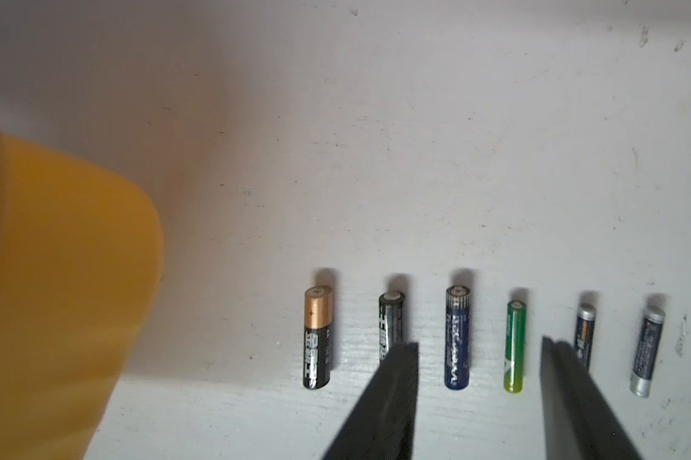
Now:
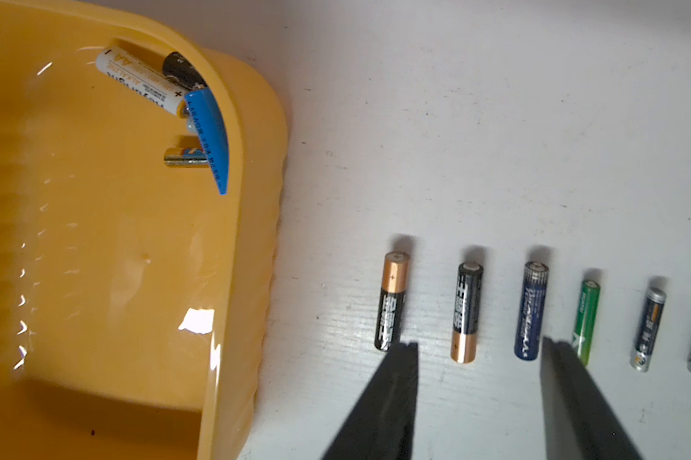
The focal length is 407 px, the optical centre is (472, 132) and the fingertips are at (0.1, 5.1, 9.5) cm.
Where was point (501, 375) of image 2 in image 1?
[436, 406]
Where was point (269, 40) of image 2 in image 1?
[184, 89]
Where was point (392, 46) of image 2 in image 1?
[297, 81]
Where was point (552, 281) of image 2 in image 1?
[478, 304]
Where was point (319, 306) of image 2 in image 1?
[252, 346]
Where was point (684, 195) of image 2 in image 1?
[605, 204]
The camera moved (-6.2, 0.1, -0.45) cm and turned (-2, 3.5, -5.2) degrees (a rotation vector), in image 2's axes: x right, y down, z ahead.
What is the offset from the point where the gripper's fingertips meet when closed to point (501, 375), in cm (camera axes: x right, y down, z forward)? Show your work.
Same point in image 1: (436, 406)
Lens distortion: small
With the camera's turn undone = (436, 406) rotated by (2, -3.5, 5.2) degrees = (388, 383)
Shift in x = 388 - 501 = -113 px
Pixels from centre = 388 - 472 = -84 px
Depth = (focal length * move right - pixels from centre * move ahead) / shift = (407 * (-6.2) - (-84) * (-0.45)) / (-113) = (-2523.4 - 37.8) / (-113) = -2561.2 / (-113) = 22.7 cm
Right of the camera ≈ 1.6 cm
Down from the camera ≈ 12.7 cm
From the fingertips = (right, down, depth) - fingertips = (1.6, 12.7, 22.7) - (0.1, 5.1, 9.5) = (1.5, 7.6, 13.2) cm
Would closing now pinch that exact spot? no
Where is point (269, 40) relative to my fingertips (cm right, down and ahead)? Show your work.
Same point in image 1: (184, 89)
Lens distortion: small
With the camera's turn undone = (184, 89) rotated by (2, -3.5, 5.2) degrees = (149, 44)
Shift in x = 149 - 269 = -120 px
Pixels from centre = 149 - 472 = -323 px
Depth = (focal length * move right - pixels from centre * move ahead) / shift = (407 * (-6.2) - (-323) * (-0.45)) / (-120) = (-2523.4 - 145.35) / (-120) = -2668.75 / (-120) = 22.2 cm
Right of the camera ≈ -11.1 cm
Down from the camera ≈ -4.7 cm
From the fingertips = (right, down, depth) - fingertips = (-11.1, -4.7, 22.2) - (0.1, 5.1, 9.5) = (-11.2, -9.8, 12.7) cm
Would closing now pinch that exact spot? no
